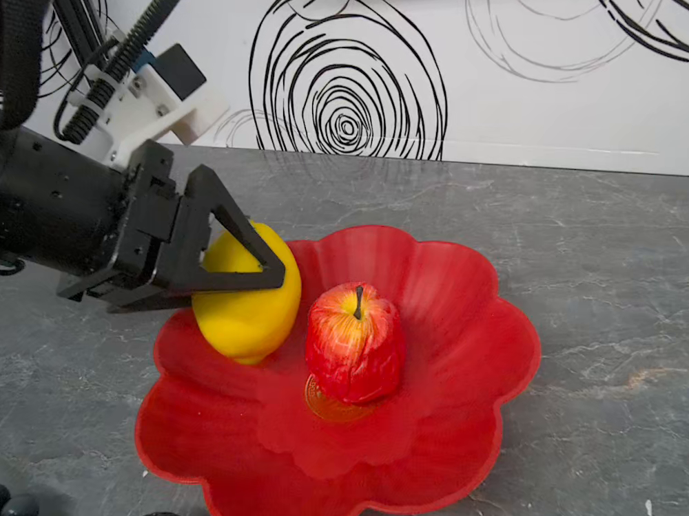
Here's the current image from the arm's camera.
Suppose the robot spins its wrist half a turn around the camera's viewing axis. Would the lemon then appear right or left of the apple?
right
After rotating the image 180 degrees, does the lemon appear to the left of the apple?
no
